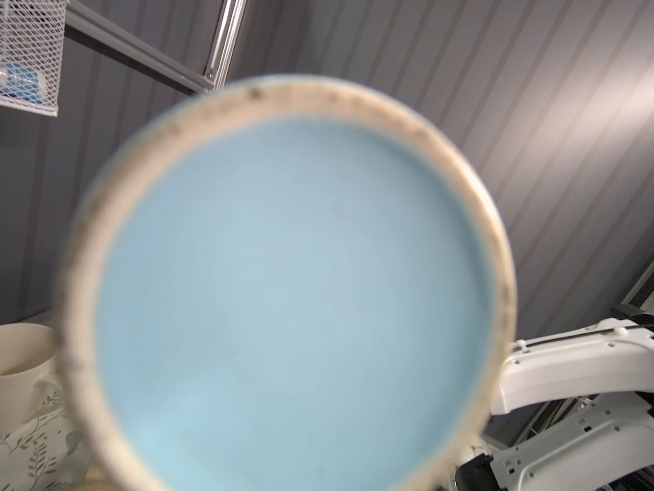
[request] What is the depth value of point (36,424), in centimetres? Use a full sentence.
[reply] Point (36,424) sits 33.8 centimetres from the camera.
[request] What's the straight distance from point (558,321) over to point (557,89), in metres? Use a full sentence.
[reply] Between point (558,321) and point (557,89), the distance is 0.445 metres.
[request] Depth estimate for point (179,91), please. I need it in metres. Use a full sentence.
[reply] The distance between the lens and point (179,91) is 0.576 metres.
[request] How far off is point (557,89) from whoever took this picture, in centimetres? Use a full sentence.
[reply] The distance between the lens and point (557,89) is 53.6 centimetres.
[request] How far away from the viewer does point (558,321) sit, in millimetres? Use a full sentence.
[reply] The distance from the camera to point (558,321) is 615 millimetres.
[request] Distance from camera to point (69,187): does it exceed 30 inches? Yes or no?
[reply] no
